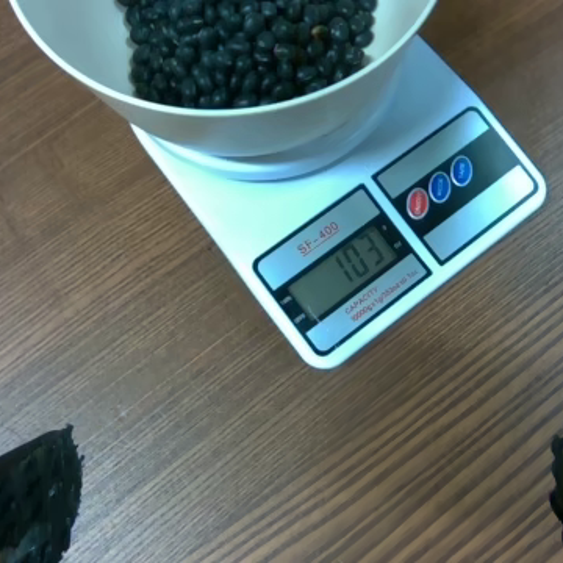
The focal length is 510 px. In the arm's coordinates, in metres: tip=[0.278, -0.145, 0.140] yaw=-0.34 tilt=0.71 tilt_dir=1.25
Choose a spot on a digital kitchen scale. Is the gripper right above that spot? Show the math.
Digital kitchen scale: at (358, 265)
Where the gripper would land: (330, 434)
Gap right in the picture ≈ 0.013 m
Gap up in the picture ≈ 0.079 m
Picture right, in the arm's axes = (cos(yaw), sin(yaw)) = (cos(-0.34), sin(-0.34)) = (0.943, -0.333)
Picture up, in the arm's axes = (-sin(yaw), cos(yaw)) = (0.333, 0.943)
Move = gap right · picture right + gap up · picture up = 0.013 · (0.943, -0.333) + 0.079 · (0.333, 0.943) = (0.039, 0.070) m
New position = tip + move = (0.278, -0.145) + (0.039, 0.070) = (0.317, -0.075) m
Distance to move = √(0.039² + 0.070²) = 0.080 m
Lined up (within 0.02 m)? 0.080 ≥ 0.02, so no
